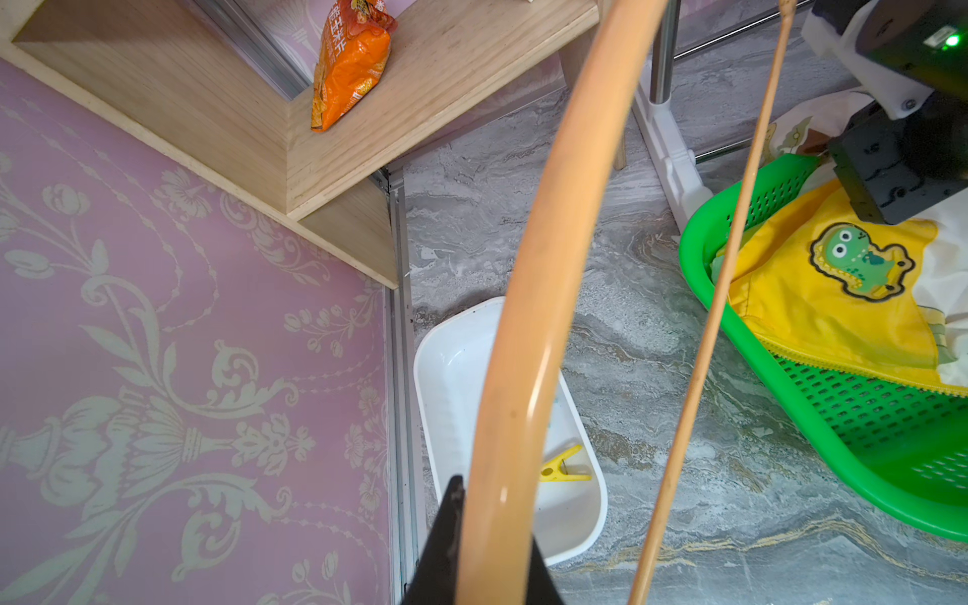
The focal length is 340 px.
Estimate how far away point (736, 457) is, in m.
0.324
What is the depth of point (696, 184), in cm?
38.0
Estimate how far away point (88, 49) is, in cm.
26.3
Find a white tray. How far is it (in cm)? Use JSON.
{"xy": [451, 358], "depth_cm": 46.0}
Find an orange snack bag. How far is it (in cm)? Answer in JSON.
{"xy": [358, 28], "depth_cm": 34.2}
